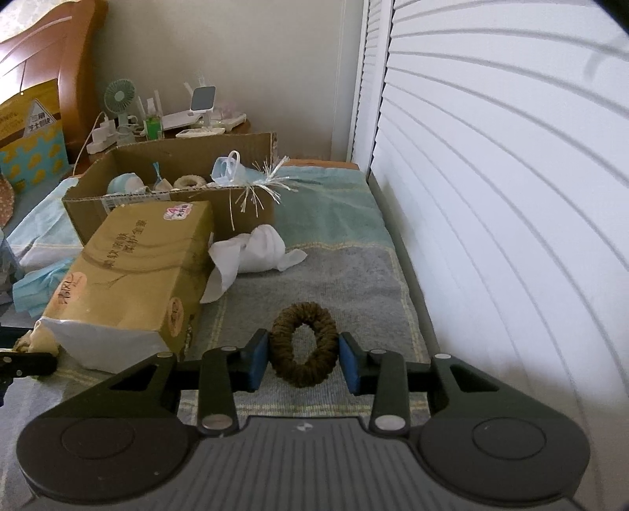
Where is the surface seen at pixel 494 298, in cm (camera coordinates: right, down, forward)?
(11.1, 1.7, 14.6)

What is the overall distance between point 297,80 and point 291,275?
805 millimetres

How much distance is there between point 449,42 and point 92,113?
3.324 feet

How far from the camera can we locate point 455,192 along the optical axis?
0.196m

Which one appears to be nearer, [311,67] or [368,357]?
[368,357]

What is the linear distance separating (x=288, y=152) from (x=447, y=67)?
2.709ft

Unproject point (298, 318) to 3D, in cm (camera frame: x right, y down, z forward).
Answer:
(-0.3, 2.5, 15.2)

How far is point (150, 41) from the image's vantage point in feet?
2.102

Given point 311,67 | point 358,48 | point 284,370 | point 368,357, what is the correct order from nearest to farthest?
point 368,357
point 284,370
point 358,48
point 311,67

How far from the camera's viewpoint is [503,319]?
0.136 metres

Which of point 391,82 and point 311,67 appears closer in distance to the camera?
point 391,82

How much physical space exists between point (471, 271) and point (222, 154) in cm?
30.3

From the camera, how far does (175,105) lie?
0.808 metres

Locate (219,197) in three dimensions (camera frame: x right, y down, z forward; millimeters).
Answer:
(-71, -61, 233)

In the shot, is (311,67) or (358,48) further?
(311,67)

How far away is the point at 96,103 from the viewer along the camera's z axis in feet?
2.206

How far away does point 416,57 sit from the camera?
240 mm

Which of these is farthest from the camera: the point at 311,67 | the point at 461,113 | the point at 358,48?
the point at 311,67

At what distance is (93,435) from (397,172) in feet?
1.198

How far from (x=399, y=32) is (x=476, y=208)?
0.962 ft

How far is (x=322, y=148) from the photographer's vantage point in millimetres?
943

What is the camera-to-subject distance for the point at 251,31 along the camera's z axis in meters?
0.663

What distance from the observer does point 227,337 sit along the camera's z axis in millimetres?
199
